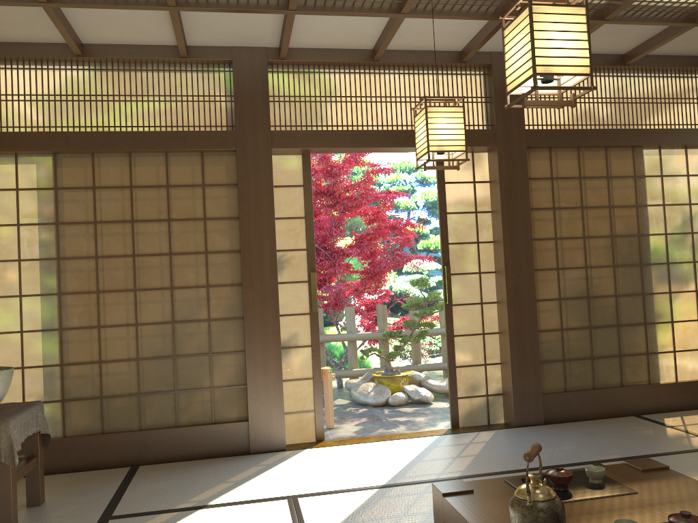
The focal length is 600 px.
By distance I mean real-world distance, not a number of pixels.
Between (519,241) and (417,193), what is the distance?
6.56 metres

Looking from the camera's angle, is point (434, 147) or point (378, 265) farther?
point (378, 265)

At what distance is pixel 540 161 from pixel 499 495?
10.9 ft

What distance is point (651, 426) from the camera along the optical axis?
453 cm

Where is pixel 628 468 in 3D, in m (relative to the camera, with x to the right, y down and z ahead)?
(1.18, 0.88, 2.56)

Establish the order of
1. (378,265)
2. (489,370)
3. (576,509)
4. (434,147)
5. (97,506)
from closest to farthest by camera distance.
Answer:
1. (576,509)
2. (434,147)
3. (97,506)
4. (489,370)
5. (378,265)

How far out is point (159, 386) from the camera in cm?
436

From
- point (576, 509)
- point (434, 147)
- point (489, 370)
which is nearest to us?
point (576, 509)

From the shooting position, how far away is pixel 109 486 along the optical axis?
3.77m

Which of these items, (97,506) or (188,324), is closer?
(97,506)

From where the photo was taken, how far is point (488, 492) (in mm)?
2363

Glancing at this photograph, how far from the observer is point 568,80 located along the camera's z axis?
2222 millimetres

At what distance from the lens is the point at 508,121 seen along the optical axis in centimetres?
485

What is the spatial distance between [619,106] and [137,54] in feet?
12.8

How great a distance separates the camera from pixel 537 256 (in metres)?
4.94

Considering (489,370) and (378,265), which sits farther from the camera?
(378,265)

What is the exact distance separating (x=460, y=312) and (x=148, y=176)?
2.64 metres

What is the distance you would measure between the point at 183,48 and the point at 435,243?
763 cm

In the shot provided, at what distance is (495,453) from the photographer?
4.05 meters

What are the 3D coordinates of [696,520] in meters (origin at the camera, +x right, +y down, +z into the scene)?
(1.05, 0.78, 1.82)

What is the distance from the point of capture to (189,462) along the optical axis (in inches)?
166

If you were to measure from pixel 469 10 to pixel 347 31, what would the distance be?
2.87ft

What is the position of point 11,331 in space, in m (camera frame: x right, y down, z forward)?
(-2.35, 0.49, 4.21)
